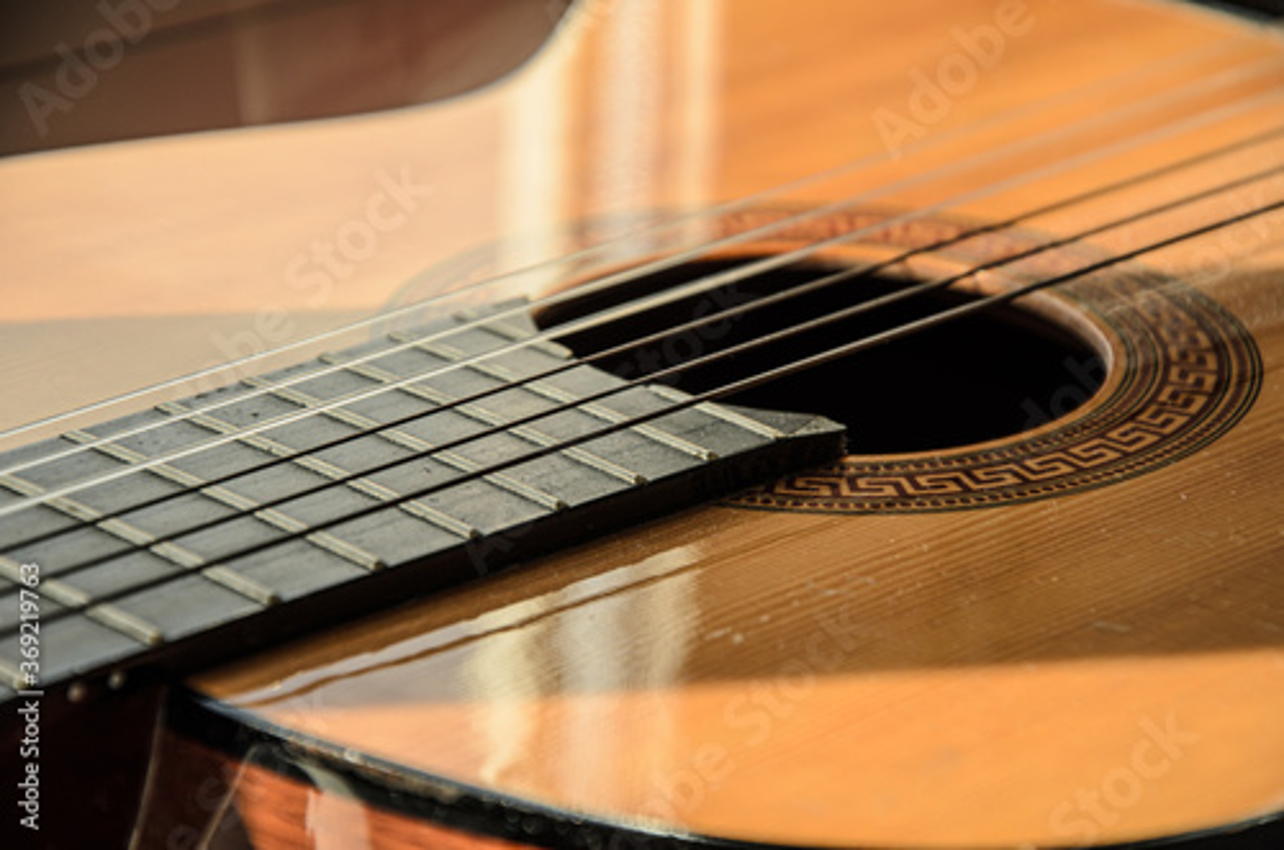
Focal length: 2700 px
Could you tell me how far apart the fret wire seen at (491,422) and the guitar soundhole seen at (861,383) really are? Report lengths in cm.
10 cm
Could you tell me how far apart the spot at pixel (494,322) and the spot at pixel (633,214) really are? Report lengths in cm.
5 cm
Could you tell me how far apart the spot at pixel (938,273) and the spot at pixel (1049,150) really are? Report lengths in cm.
5 cm
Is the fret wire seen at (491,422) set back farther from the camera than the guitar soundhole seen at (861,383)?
no
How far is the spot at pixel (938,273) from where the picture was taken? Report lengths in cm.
40 cm
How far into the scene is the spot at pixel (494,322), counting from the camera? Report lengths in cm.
37 cm
